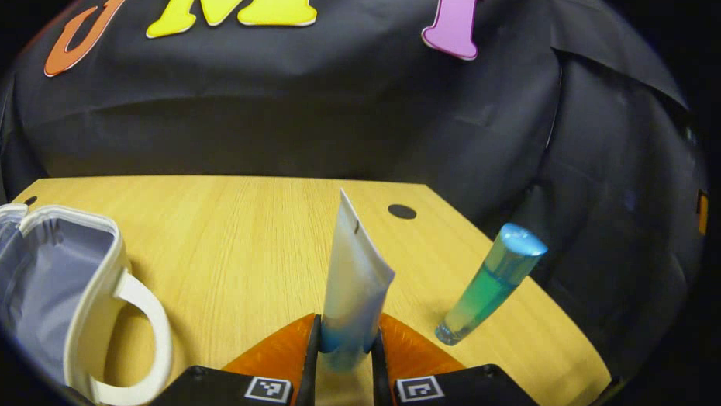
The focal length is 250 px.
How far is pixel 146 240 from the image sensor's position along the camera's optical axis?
228 millimetres

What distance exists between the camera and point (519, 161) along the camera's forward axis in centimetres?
60.0

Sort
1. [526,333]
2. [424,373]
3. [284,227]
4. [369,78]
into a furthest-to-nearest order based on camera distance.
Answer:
[369,78], [284,227], [526,333], [424,373]

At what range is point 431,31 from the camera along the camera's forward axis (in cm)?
38.3

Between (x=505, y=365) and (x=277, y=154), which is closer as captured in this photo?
(x=505, y=365)

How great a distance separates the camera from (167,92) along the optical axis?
303mm

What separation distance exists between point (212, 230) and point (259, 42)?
0.37 metres

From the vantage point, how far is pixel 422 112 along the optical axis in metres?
0.49

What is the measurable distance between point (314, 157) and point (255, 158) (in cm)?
11.8

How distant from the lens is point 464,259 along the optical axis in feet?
1.13

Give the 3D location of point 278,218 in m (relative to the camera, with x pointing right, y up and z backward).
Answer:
(-0.121, -0.026, -0.349)

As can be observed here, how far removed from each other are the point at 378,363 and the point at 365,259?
5.4cm

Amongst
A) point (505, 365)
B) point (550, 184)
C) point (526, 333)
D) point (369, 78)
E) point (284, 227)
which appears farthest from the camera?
point (550, 184)

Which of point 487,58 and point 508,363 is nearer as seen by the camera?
point 508,363

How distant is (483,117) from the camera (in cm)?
54.0

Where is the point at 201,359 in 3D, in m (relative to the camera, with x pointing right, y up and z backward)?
(-0.127, -0.143, -0.127)

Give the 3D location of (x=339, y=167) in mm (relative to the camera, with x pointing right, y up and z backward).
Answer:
(-44, 85, -509)

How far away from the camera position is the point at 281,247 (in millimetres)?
290

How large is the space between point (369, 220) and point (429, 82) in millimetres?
358

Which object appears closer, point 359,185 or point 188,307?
point 188,307

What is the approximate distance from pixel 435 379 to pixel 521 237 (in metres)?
0.13

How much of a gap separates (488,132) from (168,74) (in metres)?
0.74

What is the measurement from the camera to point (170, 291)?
179 millimetres
